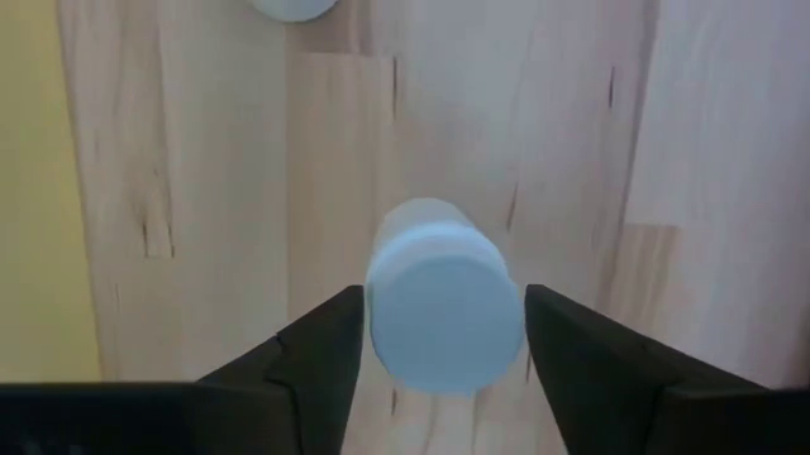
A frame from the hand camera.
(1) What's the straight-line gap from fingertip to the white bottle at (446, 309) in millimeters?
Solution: 16 millimetres
